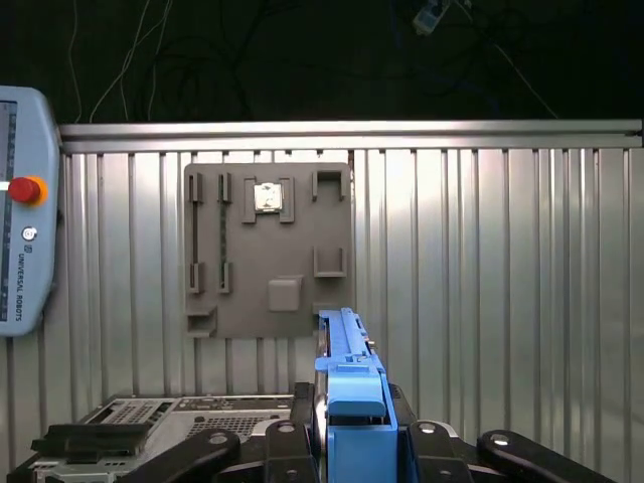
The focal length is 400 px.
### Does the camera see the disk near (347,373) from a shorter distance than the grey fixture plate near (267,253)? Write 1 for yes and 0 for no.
1

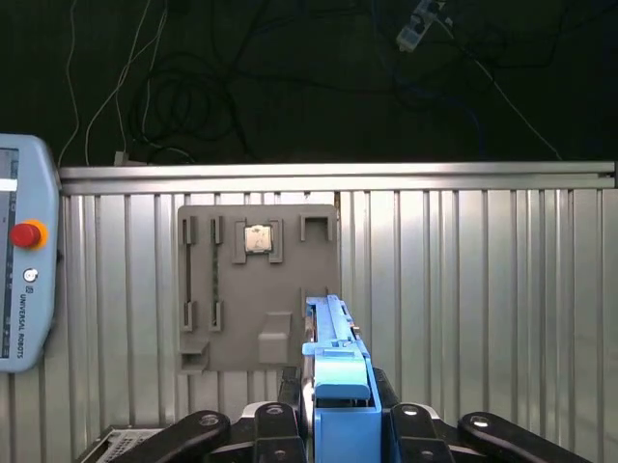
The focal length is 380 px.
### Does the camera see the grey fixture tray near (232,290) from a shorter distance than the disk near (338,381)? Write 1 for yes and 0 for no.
0

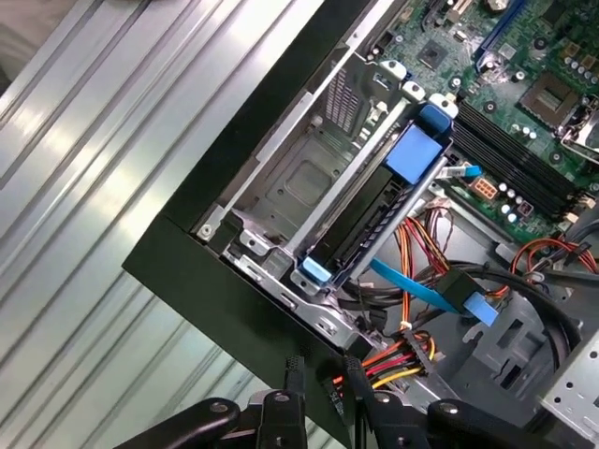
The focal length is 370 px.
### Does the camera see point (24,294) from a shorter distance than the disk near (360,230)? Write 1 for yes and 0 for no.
0

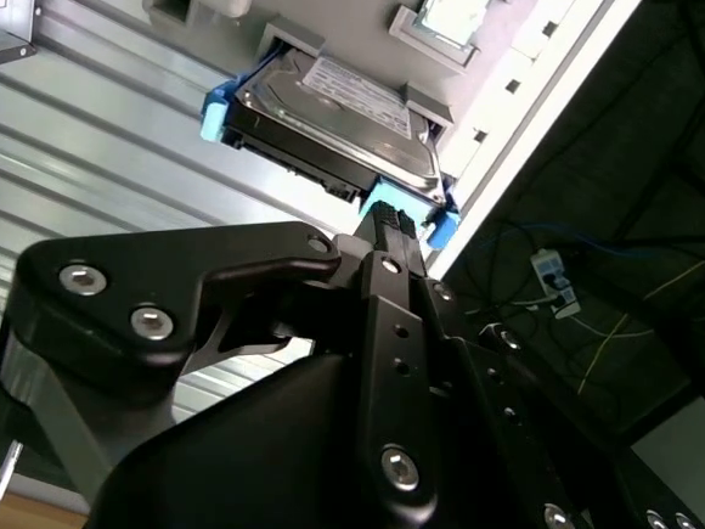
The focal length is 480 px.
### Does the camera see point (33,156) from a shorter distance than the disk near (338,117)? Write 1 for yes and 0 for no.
0

